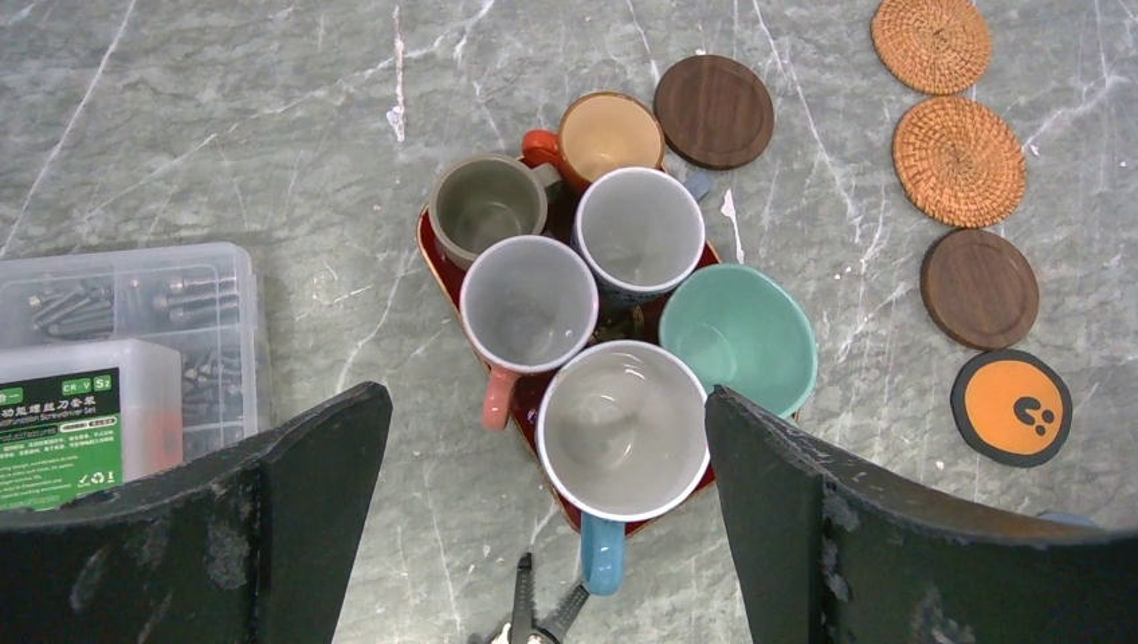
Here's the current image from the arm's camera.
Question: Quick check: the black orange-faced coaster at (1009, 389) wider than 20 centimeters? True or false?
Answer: false

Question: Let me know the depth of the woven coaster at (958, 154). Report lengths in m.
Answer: ~0.437 meters

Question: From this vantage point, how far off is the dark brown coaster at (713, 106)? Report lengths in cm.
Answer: ~41.8 centimeters

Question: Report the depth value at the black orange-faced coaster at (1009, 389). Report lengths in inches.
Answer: ~16.0 inches

